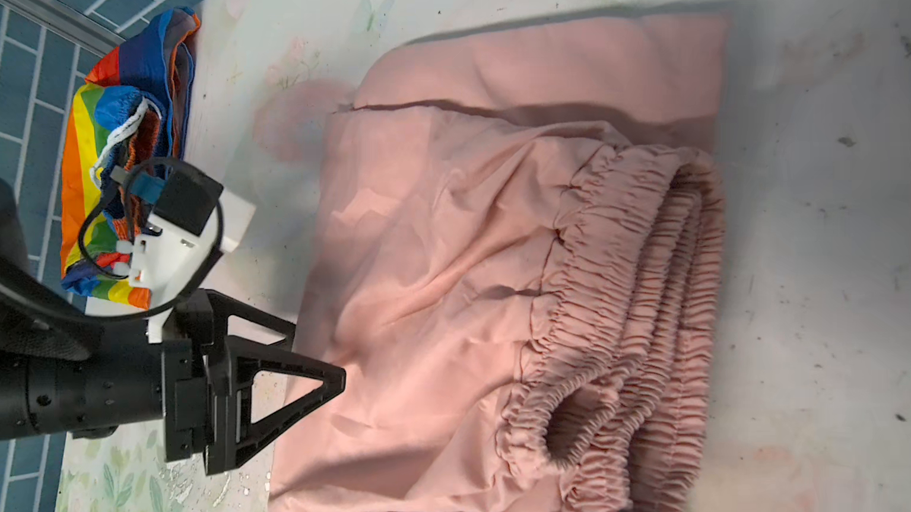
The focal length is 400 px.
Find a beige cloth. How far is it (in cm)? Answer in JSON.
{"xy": [512, 285], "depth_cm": 19.5}
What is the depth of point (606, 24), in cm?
21.3
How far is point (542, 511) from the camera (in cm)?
18.2
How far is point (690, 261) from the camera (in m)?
0.176
